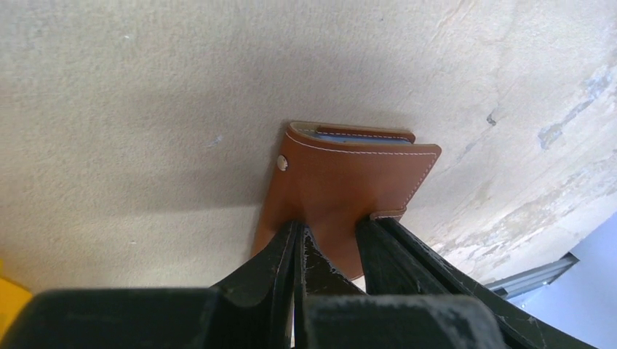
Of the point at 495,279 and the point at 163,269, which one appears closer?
the point at 163,269

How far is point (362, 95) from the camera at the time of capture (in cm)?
13.3

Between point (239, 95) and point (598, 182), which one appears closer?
point (239, 95)

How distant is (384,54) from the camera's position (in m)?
0.124

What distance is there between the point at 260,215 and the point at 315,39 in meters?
0.086

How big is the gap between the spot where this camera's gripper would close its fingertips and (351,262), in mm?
53

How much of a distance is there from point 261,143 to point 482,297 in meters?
0.106

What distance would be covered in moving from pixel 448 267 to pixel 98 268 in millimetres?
154

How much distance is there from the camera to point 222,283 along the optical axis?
7.7 centimetres

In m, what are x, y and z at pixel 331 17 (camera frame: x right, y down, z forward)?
(0.006, -0.054, 0.106)

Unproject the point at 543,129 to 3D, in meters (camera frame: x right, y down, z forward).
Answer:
(0.158, -0.033, 0.212)

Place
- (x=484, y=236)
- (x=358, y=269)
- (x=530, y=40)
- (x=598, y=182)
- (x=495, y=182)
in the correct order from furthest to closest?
(x=598, y=182) → (x=484, y=236) → (x=495, y=182) → (x=358, y=269) → (x=530, y=40)

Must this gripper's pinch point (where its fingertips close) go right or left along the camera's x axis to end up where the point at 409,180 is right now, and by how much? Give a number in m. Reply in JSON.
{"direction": "right", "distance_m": 0.055}

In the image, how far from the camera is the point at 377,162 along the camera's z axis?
0.138 metres

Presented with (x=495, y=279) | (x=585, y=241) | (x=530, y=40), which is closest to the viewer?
(x=530, y=40)

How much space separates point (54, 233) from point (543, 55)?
9.45 inches

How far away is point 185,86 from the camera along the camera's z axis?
10.2cm

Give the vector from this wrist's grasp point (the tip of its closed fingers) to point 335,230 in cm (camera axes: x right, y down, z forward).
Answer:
(1.9, 0.3, 1.0)

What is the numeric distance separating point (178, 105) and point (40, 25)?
0.038 m

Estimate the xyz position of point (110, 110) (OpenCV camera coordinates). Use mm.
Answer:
(-64, -21, 97)

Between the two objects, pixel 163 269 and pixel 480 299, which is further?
pixel 163 269

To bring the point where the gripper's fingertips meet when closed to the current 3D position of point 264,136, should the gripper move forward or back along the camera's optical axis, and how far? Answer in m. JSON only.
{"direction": "back", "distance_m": 0.022}

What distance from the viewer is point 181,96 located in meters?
0.103

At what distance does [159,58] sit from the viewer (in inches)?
3.68

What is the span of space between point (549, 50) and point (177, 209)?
20.1 centimetres

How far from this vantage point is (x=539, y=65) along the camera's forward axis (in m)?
0.167

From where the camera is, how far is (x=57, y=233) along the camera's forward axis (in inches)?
4.66
